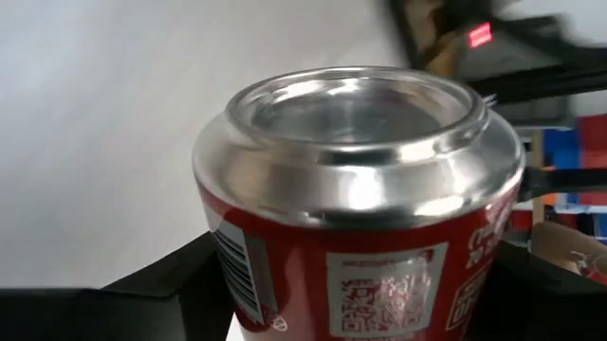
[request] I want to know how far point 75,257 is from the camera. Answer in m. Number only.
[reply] 0.132
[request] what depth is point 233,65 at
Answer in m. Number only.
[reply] 0.198
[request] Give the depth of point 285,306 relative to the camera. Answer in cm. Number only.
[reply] 6.2
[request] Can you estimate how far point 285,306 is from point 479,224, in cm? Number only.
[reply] 4.0
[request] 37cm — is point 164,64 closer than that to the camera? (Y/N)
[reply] Y.
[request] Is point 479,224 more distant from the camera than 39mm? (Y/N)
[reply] Y.
